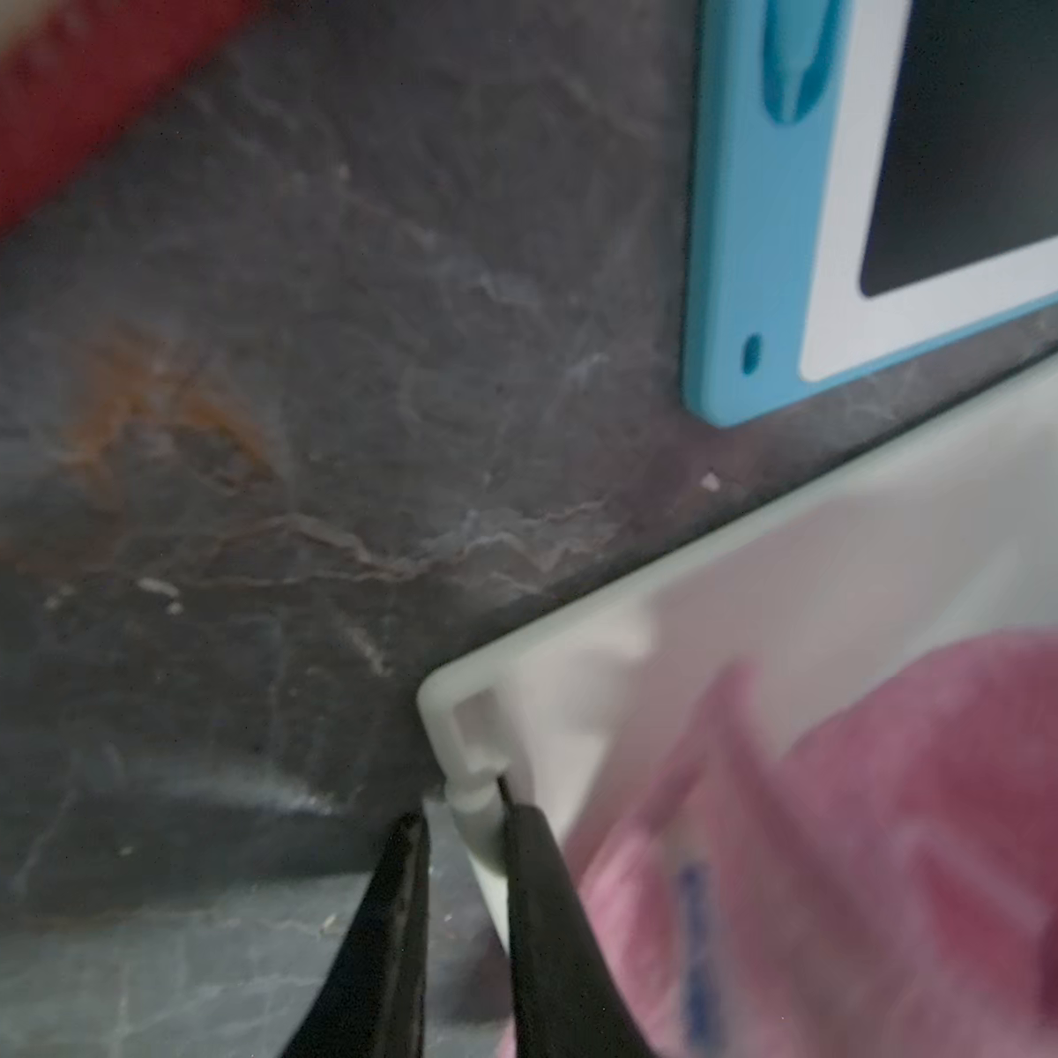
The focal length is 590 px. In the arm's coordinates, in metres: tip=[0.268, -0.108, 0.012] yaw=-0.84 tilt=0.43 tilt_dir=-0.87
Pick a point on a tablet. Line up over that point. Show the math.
Tablet: at (949, 160)
Going straight down, the gripper lands at: (456, 850)
Offset right in the image ≈ 0.069 m
Offset up in the image ≈ 0.091 m
Image right, in the arm's axes = (cos(yaw), sin(yaw)) = (cos(-0.84), sin(-0.84)) = (0.667, -0.745)
Image up, in the arm's axes = (-sin(yaw), cos(yaw)) = (0.745, 0.667)
Move = offset right * image right + offset up * image up = 0.069 * (0.667, -0.745) + 0.091 * (0.745, 0.667) = (0.114, 0.009) m
Goal = tip + move = (0.268, -0.108) + (0.114, 0.009) = (0.382, -0.099) m
Length of the move = sqrt(0.114^2 + 0.009^2) = 0.114 m
Lined up already (within 0.02 m)? 0.114 >= 0.02, so no
